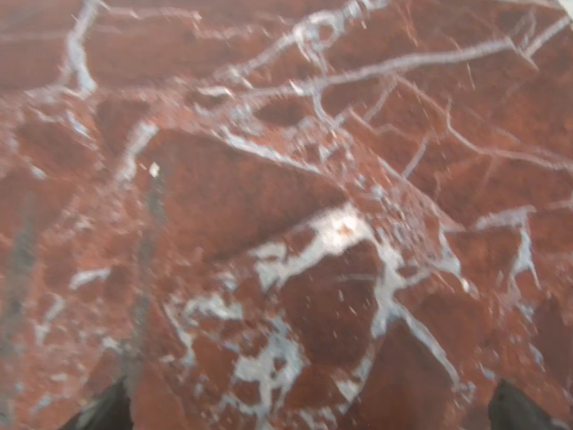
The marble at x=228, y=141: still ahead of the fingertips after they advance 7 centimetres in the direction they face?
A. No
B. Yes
B.
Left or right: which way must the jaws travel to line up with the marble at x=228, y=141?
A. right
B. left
B.
